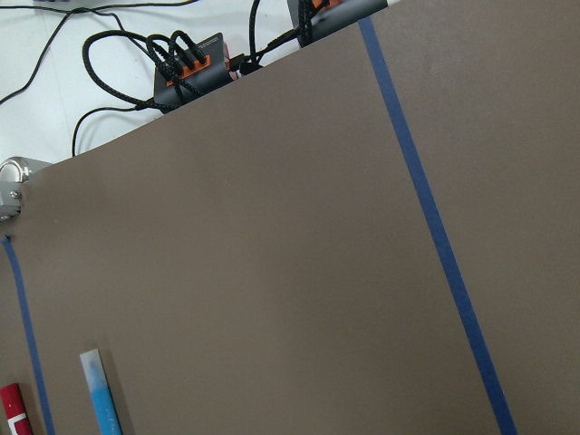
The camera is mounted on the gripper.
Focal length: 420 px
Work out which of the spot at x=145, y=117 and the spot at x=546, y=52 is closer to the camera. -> the spot at x=546, y=52
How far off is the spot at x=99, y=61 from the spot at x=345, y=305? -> 0.458 m
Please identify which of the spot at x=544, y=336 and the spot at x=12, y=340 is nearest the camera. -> the spot at x=544, y=336
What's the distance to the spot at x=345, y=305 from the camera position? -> 0.322 m
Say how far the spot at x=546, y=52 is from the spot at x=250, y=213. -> 0.247 m
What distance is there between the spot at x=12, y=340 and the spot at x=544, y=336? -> 0.480 m
